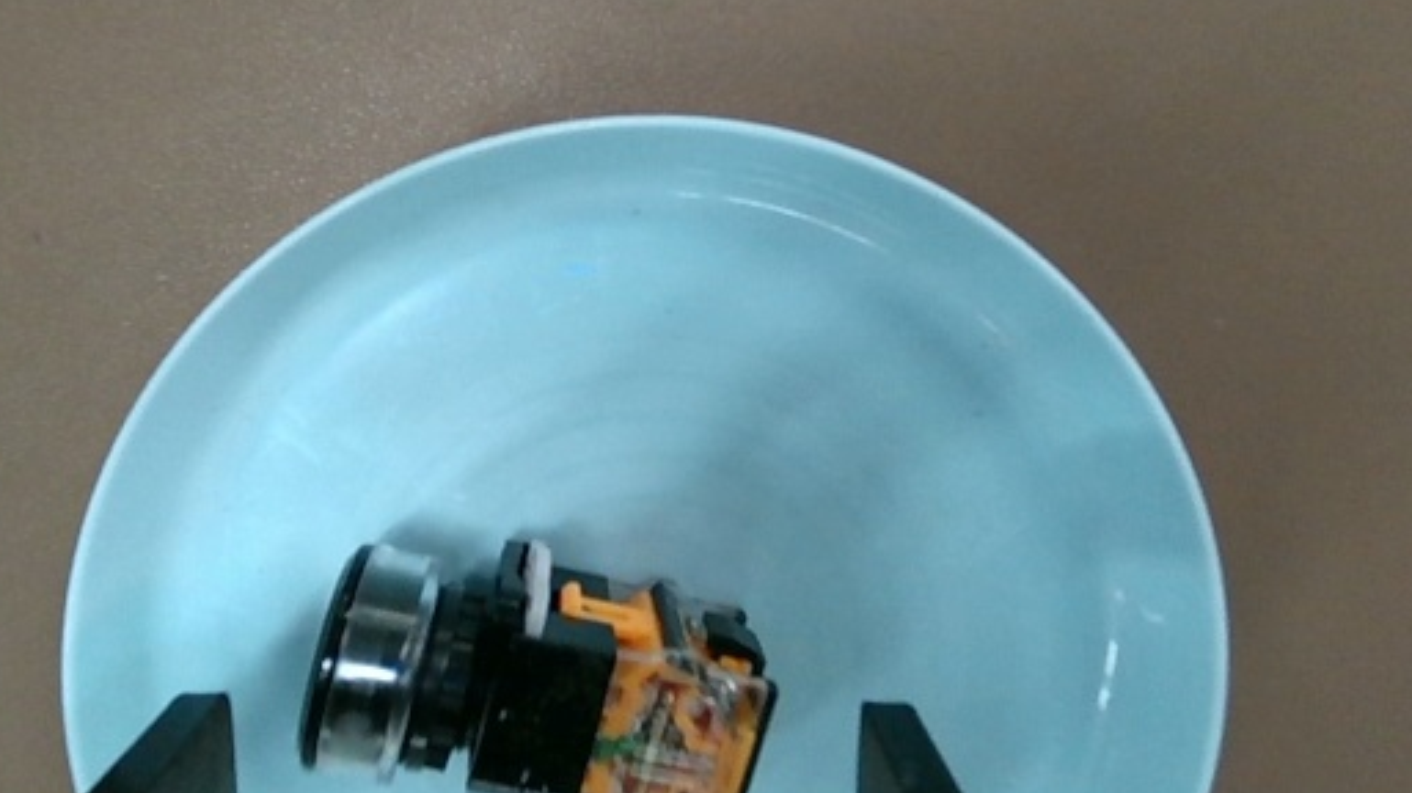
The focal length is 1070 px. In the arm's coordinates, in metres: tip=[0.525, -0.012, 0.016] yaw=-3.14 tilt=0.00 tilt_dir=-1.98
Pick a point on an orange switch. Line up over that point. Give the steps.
Orange switch: pixel (538, 711)
Where the gripper would land: (555, 728)
Gap right in the image ≈ -0.002 m
Gap up in the image ≈ 0.007 m
Image right, in the arm's axes = (cos(yaw), sin(yaw)) = (cos(-3.14), sin(-3.14)) = (-1.000, -0.002)
Image up, in the arm's axes = (-sin(yaw), cos(yaw)) = (0.002, -1.000)
Move = gap right × image right + gap up × image up = -0.002 × (-1.000, -0.002) + 0.007 × (0.002, -1.000) = (0.002, -0.007) m
Goal = tip + move = (0.525, -0.012) + (0.002, -0.007) = (0.527, -0.019) m
Distance to move = √(0.002² + (-0.007)²) = 0.007 m
Lined up already (within 0.02 m)? 0.007 < 0.02, so yes
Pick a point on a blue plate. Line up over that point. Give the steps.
Blue plate: pixel (843, 340)
Where the gripper would land: (555, 728)
Gap right in the image ≈ 0.048 m
Gap up in the image ≈ 0.058 m
Image right, in the arm's axes = (cos(yaw), sin(yaw)) = (cos(-3.14), sin(-3.14)) = (-1.000, -0.002)
Image up, in the arm's axes = (-sin(yaw), cos(yaw)) = (0.002, -1.000)
Move = gap right × image right + gap up × image up = 0.048 × (-1.000, -0.002) + 0.058 × (0.002, -1.000) = (-0.048, -0.058) m
Goal = tip + move = (0.525, -0.012) + (-0.048, -0.058) = (0.477, -0.070) m
Distance to move = √((-0.048)² + (-0.058)²) = 0.075 m
Lined up already (within 0.02 m)? 0.075 ≥ 0.02, so no
